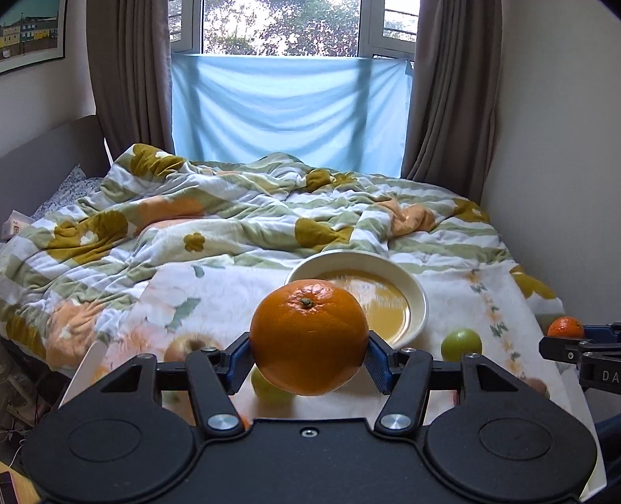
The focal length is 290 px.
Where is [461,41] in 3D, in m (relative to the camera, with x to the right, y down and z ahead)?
(0.692, -0.994, 0.958)

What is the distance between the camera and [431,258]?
83.8 centimetres

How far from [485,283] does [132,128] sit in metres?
1.628

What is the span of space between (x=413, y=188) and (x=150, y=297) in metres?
1.167

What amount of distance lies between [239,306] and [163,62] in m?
1.362

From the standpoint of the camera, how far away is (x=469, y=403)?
0.200ft

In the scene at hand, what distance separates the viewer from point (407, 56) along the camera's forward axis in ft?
3.982

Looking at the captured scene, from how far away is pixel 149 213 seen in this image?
870mm

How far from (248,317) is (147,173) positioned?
2.973ft

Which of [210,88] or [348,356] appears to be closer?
[348,356]

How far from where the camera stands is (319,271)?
1.455 feet

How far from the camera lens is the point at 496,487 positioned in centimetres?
3.2

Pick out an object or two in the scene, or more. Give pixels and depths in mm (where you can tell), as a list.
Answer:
- cream bowl (415, 295): 394 mm
- rumpled floral duvet (231, 217)

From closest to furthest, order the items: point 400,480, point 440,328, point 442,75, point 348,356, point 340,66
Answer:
point 400,480 < point 348,356 < point 440,328 < point 442,75 < point 340,66

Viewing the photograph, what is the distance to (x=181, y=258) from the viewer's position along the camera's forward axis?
0.757 metres

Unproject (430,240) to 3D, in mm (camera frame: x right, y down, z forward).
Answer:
(399, -42, 916)

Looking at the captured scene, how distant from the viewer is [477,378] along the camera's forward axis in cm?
7.4

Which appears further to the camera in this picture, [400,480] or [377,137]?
[377,137]
